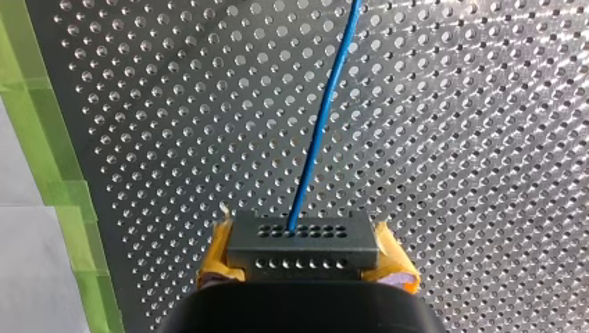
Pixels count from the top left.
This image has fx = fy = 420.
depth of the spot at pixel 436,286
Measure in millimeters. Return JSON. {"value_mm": 465}
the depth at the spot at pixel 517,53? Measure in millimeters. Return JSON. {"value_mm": 365}
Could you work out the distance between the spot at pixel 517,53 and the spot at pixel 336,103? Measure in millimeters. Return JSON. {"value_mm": 161}
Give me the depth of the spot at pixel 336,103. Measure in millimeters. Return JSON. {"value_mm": 384}
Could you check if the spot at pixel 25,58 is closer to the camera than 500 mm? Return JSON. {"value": true}
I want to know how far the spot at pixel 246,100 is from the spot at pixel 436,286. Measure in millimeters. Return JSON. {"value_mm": 289}
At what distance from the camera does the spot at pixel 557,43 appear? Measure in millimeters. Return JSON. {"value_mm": 361}
